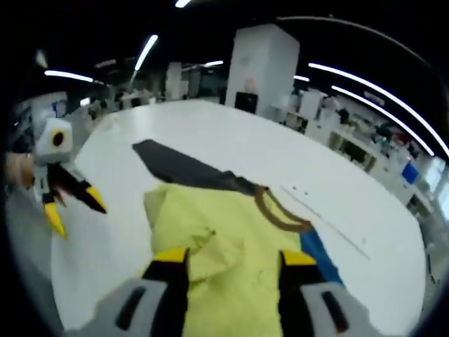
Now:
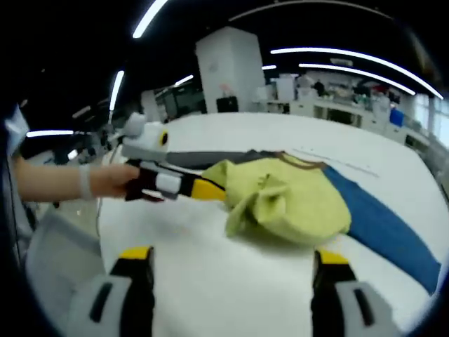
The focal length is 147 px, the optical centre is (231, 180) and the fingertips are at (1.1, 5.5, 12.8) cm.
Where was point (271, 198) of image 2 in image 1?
[192, 282]
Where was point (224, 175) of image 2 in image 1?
[158, 210]
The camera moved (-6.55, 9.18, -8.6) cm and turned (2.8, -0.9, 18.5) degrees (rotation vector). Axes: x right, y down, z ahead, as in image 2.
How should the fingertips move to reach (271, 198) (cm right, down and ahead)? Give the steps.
Same point in image 1: (192, 282)
Lens distortion: too large to triangulate
Estimated depth ≈ 20.5 cm
Right of the camera = (x − centre x) × depth ÷ focal length = (271 − 231) × 20.5 ÷ 147 = 5.6 cm
Down from the camera = (y − centre y) × depth ÷ focal length = (198 − 180) × 20.5 ÷ 147 = 2.5 cm
Offset = (right, down, depth) − fingertips = (5.6, 2.5, 20.5) − (1.1, 5.5, 12.8) = (4.5, -3.0, 7.7) cm
Is that point where the fingertips would close? no
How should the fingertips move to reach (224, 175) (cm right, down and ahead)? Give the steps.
Same point in image 1: (158, 210)
Lens distortion: small
Without the rotation = (158, 210) rotated by (-2.8, 0.9, -18.5) degrees = (174, 239)
Shift in y = 239 − 175 = 64 px
Pixels from centre = 239 − 180 = 59 px
Depth = (focal length × move down − pixels from centre × move ahead) ÷ shift = (147 × 9.18 − 59 × (-8.6)) ÷ 64 = (1349.46 − (-507.4)) ÷ 64 = 1856.86 ÷ 64 = 29.0 cm
Right of the camera = (x − centre x) × depth ÷ focal length = (224 − 231) × 29.0 ÷ 147 = -1.4 cm
Down from the camera = (y − centre y) × depth ÷ focal length = (175 − 180) × 29.0 ÷ 147 = -1.0 cm
Offset = (right, down, depth) − fingertips = (-1.4, -1.0, 29.0) − (1.1, 5.5, 12.8) = (-2.5, -6.5, 16.2) cm
Is that point where the fingertips would close? no
